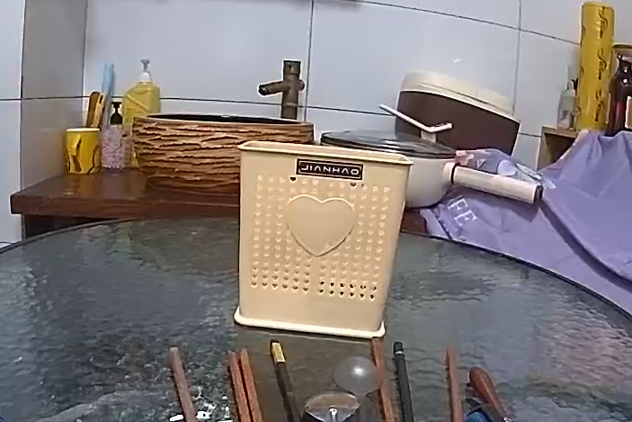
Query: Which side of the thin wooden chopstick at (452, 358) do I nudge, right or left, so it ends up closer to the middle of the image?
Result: Right
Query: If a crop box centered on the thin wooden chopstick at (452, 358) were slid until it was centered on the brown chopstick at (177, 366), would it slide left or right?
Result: Left
